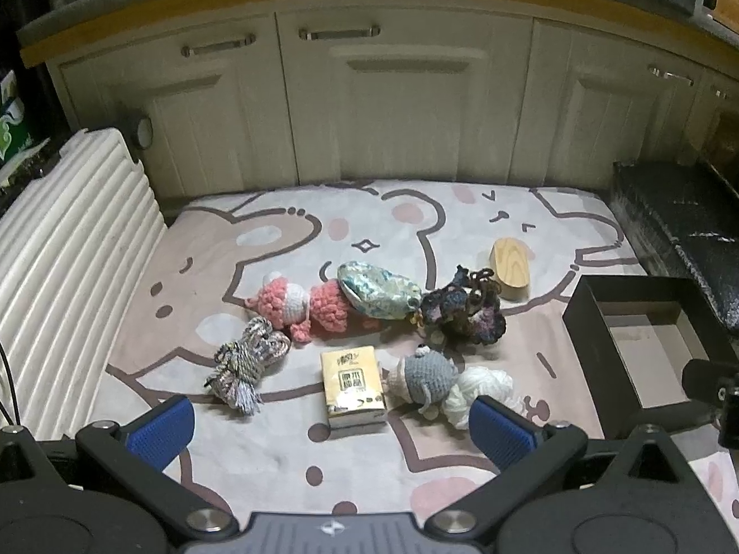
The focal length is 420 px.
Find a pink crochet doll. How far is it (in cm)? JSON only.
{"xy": [290, 306], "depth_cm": 44.3}
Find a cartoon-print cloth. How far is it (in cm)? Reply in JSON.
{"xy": [277, 460], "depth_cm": 36.2}
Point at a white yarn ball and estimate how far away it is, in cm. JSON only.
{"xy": [476, 382], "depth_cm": 34.5}
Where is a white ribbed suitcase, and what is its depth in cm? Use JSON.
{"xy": [54, 276], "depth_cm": 37.6}
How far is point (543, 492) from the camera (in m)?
0.07
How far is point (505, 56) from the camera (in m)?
0.47
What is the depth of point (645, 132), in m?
0.52
